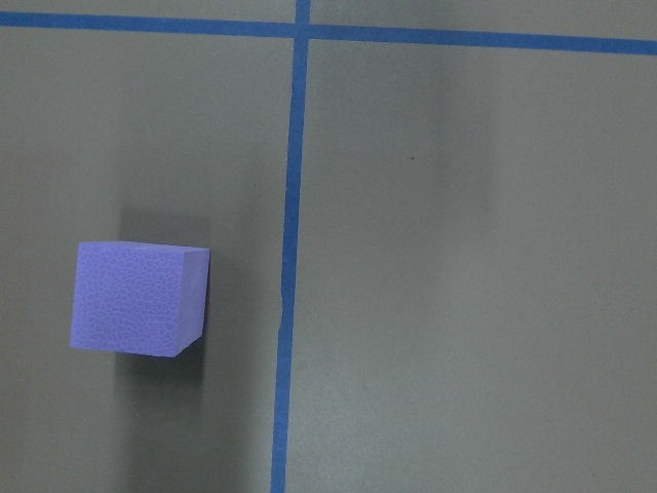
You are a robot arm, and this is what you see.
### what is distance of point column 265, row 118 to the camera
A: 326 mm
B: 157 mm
A

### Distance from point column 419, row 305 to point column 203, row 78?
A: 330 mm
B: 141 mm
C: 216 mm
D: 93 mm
C

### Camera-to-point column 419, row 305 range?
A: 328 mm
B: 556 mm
A

